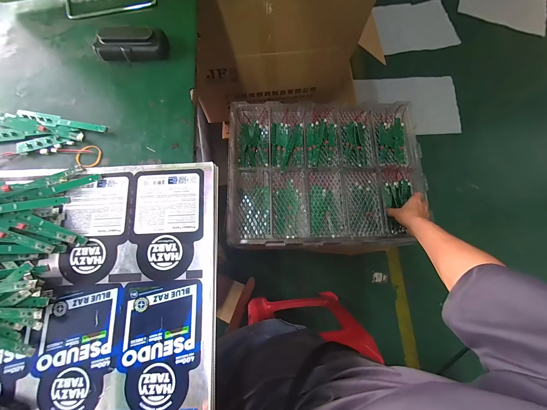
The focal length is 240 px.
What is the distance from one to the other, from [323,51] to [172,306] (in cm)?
82.1

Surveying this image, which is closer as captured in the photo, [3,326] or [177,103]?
[3,326]

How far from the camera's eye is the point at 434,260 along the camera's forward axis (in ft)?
1.423

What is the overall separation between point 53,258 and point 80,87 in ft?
0.862

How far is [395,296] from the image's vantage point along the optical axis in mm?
1040

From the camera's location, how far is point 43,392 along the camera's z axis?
261 millimetres

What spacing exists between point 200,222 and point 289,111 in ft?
1.825

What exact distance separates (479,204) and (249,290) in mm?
1544

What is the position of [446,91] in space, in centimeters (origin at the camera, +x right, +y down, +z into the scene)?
(99.3, -64.8, 135.3)

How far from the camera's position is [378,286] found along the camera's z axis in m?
1.054

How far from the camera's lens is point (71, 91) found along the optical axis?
367 mm

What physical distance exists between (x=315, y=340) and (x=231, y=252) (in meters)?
0.602

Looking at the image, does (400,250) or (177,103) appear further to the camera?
(400,250)

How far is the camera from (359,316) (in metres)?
1.036

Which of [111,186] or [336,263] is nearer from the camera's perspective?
[111,186]

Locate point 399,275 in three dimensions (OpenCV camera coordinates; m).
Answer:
(0.559, 0.311, 1.049)

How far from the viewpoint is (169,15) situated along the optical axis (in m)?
0.417

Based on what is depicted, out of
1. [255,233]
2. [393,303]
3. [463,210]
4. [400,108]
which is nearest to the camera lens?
[255,233]

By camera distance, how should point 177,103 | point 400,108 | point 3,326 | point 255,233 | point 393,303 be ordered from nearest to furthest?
point 3,326 → point 177,103 → point 255,233 → point 400,108 → point 393,303

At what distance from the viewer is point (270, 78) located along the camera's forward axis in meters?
0.827

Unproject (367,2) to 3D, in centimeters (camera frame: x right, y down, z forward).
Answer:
(24.4, -52.5, 61.1)

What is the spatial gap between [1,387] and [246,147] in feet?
2.011

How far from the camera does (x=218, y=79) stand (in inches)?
31.85
